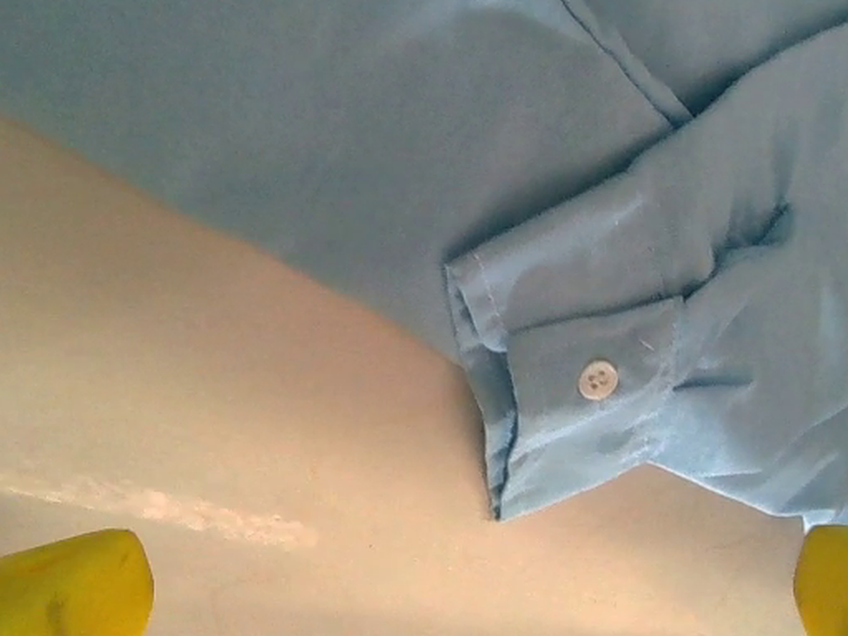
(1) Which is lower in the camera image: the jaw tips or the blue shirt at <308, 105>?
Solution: the jaw tips
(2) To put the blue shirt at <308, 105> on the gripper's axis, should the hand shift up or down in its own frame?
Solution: up
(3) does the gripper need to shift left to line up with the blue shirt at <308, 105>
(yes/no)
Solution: yes
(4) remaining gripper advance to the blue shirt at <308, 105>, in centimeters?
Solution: 7.3 centimeters
